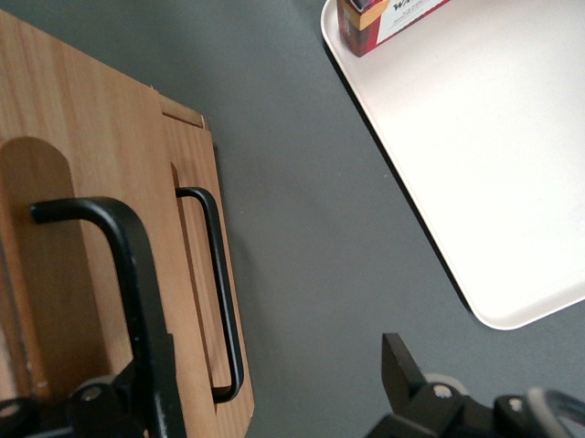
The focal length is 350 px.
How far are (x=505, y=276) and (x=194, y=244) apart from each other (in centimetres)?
31.0

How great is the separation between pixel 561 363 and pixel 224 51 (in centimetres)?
48.3

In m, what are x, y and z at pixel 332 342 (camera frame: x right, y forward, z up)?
(0.040, 0.396, -0.139)

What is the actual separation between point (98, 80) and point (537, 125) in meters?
0.372

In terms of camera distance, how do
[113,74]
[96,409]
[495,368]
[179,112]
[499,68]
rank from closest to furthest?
[96,409] < [113,74] < [179,112] < [499,68] < [495,368]

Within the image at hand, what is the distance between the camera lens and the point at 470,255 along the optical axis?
14.24 inches

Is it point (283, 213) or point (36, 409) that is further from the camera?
point (283, 213)

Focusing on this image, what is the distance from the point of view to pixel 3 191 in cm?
11.5

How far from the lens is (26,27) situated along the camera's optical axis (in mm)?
144

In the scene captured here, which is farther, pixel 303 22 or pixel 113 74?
pixel 303 22

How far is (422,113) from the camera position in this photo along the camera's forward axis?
1.149ft

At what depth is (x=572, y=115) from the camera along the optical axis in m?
0.333

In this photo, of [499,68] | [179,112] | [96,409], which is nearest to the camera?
[96,409]

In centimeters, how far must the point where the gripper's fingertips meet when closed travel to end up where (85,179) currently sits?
11.1

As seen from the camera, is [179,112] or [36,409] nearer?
[36,409]

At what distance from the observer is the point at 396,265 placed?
1.232ft

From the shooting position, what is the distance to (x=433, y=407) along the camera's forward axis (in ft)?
0.291

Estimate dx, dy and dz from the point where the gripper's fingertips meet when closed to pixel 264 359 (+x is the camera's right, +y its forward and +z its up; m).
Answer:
(-0.028, 0.255, -0.111)

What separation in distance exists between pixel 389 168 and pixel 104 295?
0.952ft

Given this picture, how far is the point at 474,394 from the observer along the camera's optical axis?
0.382 metres

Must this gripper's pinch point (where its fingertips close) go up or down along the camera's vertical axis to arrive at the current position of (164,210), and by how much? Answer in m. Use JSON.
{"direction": "up", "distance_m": 0.059}

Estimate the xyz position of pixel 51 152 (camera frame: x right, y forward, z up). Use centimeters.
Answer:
(-9.9, 14.0, 2.7)

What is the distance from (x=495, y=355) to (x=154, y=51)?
493mm

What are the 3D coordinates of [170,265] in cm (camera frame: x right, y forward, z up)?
(-7.8, 21.7, -2.8)

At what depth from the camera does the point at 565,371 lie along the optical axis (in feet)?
1.202

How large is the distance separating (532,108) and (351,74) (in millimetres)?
178

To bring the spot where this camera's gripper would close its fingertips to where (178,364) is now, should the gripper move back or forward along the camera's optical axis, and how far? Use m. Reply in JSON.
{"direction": "forward", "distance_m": 0.044}
